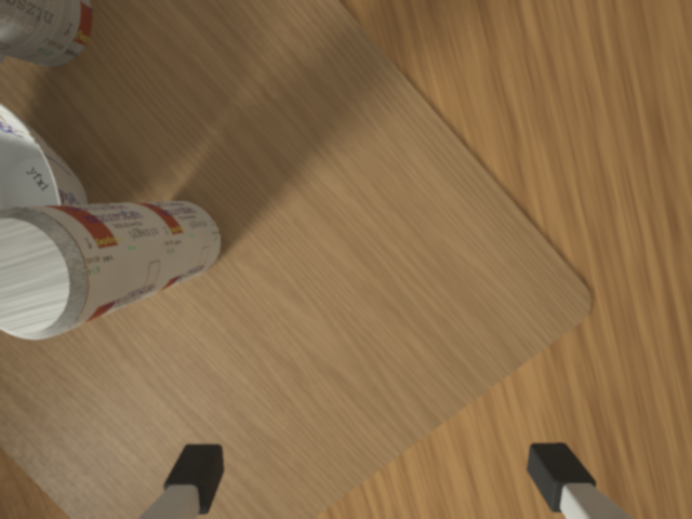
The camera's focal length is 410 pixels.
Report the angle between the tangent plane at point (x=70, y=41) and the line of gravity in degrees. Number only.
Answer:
4
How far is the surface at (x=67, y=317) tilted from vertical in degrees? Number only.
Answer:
45
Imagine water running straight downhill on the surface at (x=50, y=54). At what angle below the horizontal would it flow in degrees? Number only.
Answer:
86
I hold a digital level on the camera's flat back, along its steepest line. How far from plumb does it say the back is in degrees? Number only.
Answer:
79
